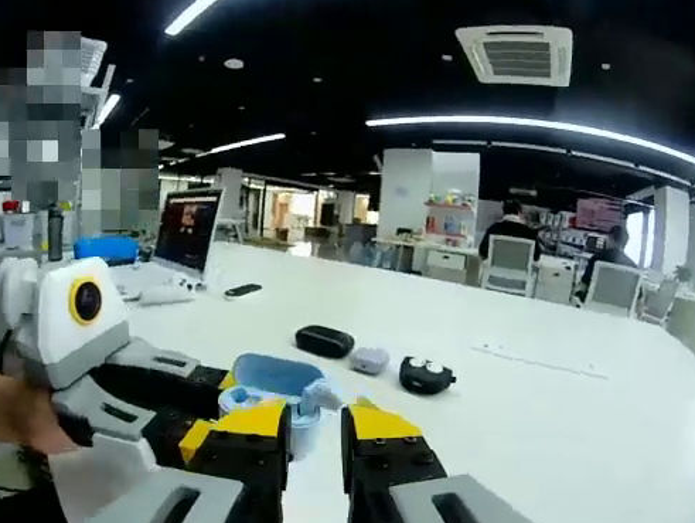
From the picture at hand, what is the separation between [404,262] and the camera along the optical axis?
4.22 metres

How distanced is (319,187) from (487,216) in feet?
10.95

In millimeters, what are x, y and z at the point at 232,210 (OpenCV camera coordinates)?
(-2013, -909, 4959)

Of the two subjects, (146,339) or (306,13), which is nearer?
(146,339)

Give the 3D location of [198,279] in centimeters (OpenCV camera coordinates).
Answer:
(-37.0, 4.6, 68.2)

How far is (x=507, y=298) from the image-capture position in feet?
2.90

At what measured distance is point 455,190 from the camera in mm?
3896

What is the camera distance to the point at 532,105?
2665 millimetres

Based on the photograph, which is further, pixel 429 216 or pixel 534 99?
pixel 429 216

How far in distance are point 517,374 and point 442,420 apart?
0.19 metres

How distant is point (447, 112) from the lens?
3489 millimetres

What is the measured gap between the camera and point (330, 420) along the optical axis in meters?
0.28

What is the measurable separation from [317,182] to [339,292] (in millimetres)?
4709

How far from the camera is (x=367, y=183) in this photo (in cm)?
552.3

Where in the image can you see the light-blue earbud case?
(271, 381)

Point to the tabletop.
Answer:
(558, 444)

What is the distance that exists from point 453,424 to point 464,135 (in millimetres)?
5098

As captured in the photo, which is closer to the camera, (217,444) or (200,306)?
(217,444)

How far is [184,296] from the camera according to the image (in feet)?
1.85
